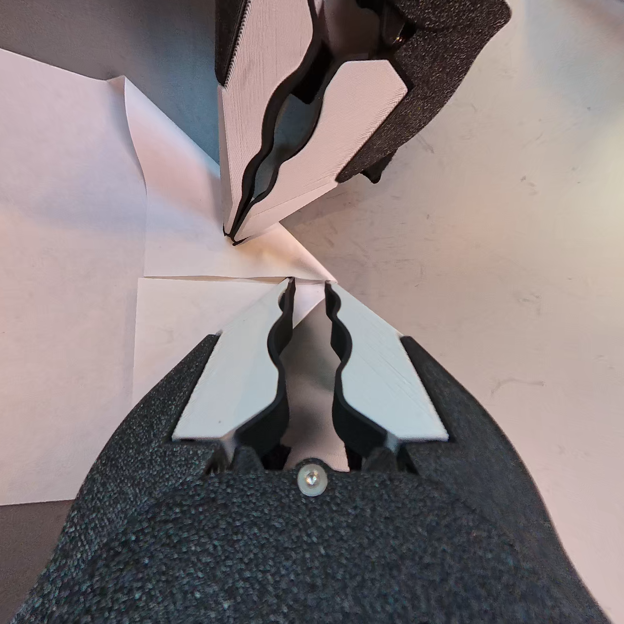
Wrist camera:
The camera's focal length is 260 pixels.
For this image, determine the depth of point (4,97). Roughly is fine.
about 14 cm
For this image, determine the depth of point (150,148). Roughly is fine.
about 15 cm
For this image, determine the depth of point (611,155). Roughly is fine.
about 21 cm
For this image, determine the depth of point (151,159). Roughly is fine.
about 15 cm
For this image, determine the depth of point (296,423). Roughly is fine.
about 15 cm
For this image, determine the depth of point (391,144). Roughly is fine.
about 11 cm
